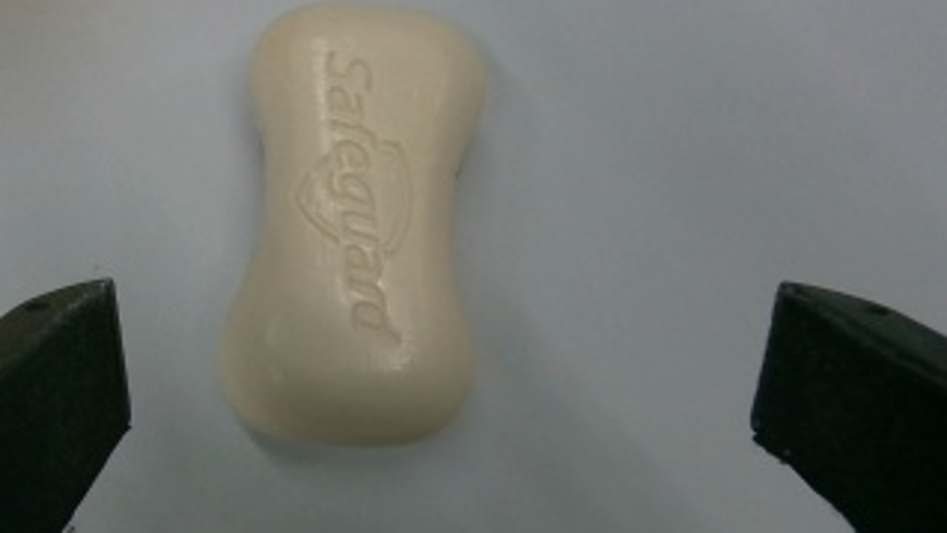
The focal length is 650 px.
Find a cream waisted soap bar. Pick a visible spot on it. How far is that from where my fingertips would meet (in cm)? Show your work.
Where the fingertips would meet: at (431, 296), depth ≈ 11.2 cm
Cream waisted soap bar: at (346, 346), depth ≈ 12.1 cm
Forward = object depth - fingertip depth = 12.1 - 11.2 = 0.9 cm
Right of the fingertips ≈ -1.5 cm
Down from the fingertips ≈ 1.0 cm
Total distance = √(forward² + right² + down²) = √(0.9² + (-1.5)² + 1.0²) = 2.0 cm
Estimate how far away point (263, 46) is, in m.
0.137
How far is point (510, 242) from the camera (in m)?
0.157
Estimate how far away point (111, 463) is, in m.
0.140
